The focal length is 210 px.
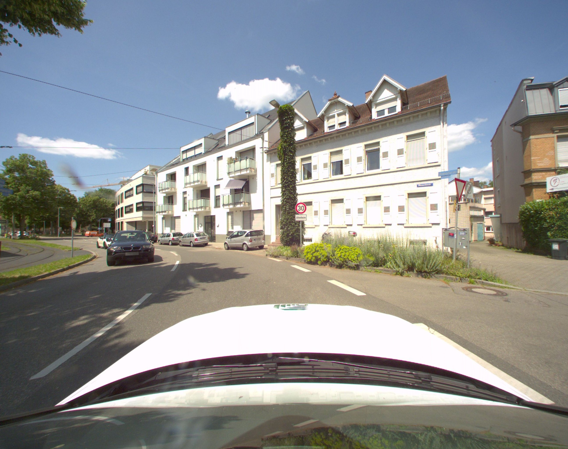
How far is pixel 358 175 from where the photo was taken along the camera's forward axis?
14879 millimetres

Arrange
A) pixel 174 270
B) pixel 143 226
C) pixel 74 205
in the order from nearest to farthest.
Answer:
pixel 174 270, pixel 143 226, pixel 74 205

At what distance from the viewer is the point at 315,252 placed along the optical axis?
9023 millimetres

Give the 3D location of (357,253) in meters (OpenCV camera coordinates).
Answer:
(2.64, 1.15, 8.03)

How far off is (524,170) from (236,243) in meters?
19.8

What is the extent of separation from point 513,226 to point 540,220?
24.5 feet

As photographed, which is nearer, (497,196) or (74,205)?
(497,196)

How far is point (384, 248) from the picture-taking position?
8133 millimetres

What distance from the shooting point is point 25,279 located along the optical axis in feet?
22.6

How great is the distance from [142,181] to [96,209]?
61.2m

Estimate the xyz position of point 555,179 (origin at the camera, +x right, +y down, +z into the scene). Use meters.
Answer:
(13.34, -2.16, 10.60)

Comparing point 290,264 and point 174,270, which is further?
point 290,264

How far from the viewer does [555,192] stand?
39.4 ft

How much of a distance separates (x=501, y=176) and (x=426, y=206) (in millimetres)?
13873

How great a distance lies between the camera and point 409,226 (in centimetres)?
1318

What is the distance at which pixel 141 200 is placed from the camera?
35.7m

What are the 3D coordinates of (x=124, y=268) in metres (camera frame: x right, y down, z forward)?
(-6.85, 1.87, 8.89)

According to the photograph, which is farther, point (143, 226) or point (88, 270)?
point (143, 226)

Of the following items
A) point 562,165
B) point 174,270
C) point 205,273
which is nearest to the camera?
point 205,273

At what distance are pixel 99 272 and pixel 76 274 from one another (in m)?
0.70

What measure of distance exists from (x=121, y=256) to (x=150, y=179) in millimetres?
32682

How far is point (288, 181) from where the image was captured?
480 inches

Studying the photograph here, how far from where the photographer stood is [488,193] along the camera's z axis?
41.4 m
